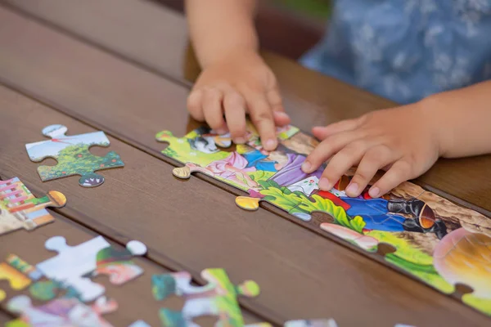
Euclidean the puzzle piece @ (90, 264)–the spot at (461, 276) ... 20.5 centimeters
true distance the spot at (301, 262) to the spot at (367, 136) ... 11.9 centimeters
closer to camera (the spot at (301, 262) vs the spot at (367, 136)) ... the spot at (301, 262)
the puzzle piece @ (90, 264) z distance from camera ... 49.7 centimeters
